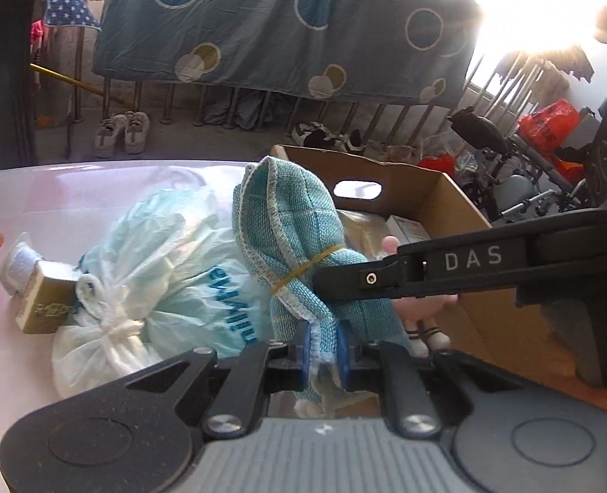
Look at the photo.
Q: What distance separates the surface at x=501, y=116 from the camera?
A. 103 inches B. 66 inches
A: B
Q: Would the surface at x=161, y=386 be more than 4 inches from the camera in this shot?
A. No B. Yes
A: A
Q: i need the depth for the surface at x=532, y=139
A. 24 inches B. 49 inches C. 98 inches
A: B
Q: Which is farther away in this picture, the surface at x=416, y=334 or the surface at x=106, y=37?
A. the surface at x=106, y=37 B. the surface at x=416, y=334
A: A
